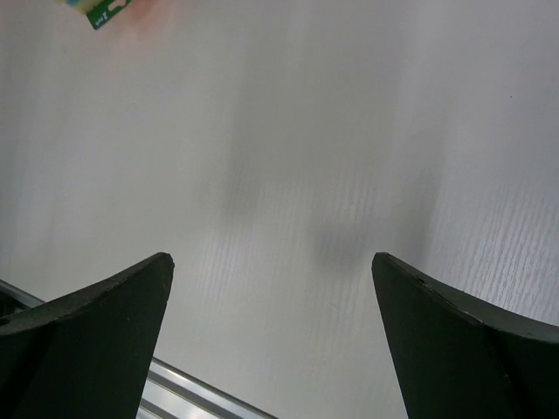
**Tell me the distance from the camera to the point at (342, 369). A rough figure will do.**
roughly 25 centimeters

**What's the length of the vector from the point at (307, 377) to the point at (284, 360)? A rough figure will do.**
roughly 2 centimeters

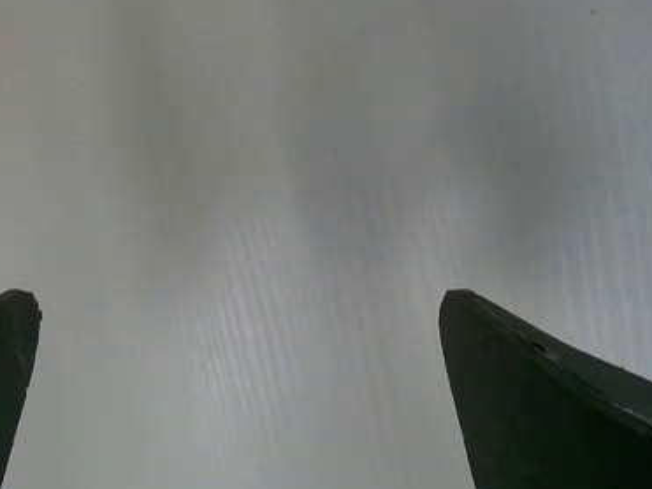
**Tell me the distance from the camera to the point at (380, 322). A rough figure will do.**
roughly 24 centimeters

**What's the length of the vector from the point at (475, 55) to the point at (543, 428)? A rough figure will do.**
roughly 14 centimeters

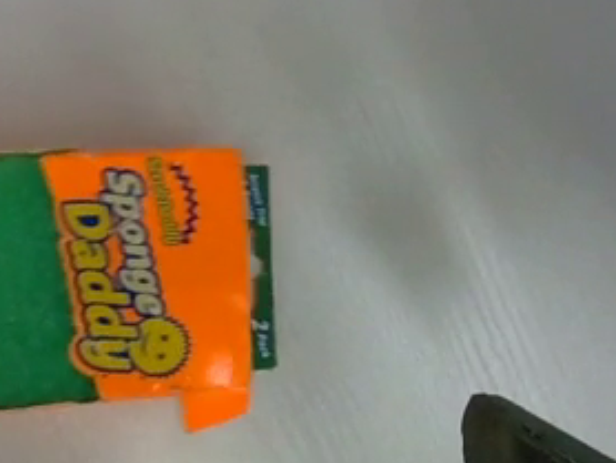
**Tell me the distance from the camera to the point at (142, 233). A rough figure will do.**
roughly 24 centimeters

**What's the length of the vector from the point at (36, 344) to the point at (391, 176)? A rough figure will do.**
roughly 14 centimeters

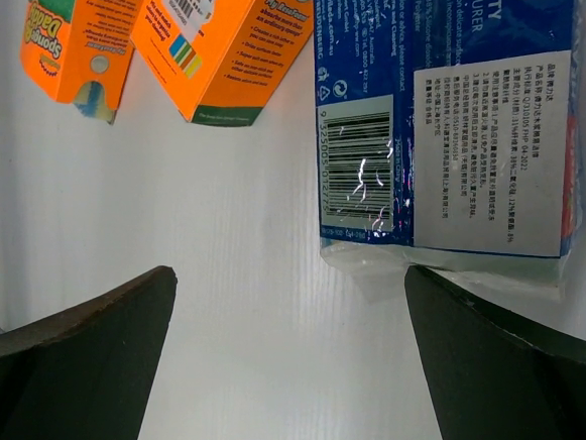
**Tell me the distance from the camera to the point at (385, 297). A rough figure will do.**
roughly 19 centimeters

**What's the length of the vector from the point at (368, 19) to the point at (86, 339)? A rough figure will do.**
roughly 11 centimeters

